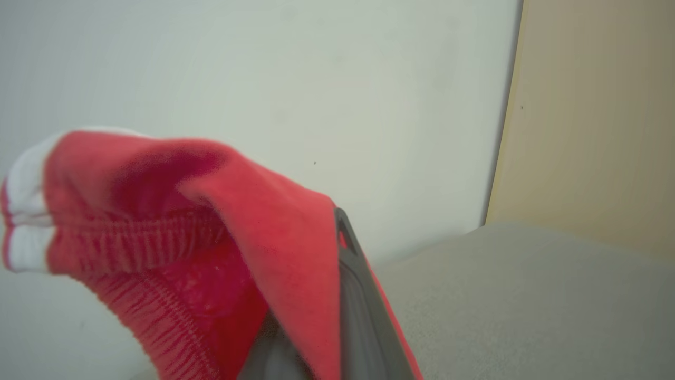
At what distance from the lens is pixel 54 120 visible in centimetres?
28.1

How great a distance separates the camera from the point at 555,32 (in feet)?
2.20

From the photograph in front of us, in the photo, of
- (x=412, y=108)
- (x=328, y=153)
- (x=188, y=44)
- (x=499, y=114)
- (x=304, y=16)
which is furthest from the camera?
(x=499, y=114)

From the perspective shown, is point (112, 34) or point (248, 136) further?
point (248, 136)

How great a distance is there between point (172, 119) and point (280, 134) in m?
0.16

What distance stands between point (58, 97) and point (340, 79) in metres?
0.40

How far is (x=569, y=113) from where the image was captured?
26.89 inches

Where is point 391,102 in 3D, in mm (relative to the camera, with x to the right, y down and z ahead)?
(120, -186, 565)

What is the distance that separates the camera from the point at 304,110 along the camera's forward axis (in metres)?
0.46

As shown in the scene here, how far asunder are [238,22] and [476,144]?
2.394 feet

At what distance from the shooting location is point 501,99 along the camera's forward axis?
802 millimetres

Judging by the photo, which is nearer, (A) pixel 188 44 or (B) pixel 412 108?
(A) pixel 188 44

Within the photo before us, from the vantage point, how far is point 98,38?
285 millimetres

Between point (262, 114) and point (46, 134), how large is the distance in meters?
0.26

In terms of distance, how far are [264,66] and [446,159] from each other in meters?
0.55

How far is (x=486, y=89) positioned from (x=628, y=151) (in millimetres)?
369

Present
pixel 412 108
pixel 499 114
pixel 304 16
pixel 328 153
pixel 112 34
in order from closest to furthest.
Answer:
pixel 112 34
pixel 304 16
pixel 328 153
pixel 412 108
pixel 499 114

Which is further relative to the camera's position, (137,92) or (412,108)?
(412,108)

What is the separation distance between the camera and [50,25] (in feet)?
0.84

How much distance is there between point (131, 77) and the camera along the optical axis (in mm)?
314

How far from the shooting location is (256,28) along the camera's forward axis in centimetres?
38.2

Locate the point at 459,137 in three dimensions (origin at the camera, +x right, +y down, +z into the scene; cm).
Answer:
(35.3, -14.5, 74.1)

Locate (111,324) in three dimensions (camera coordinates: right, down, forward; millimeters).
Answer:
(-337, 205, 375)
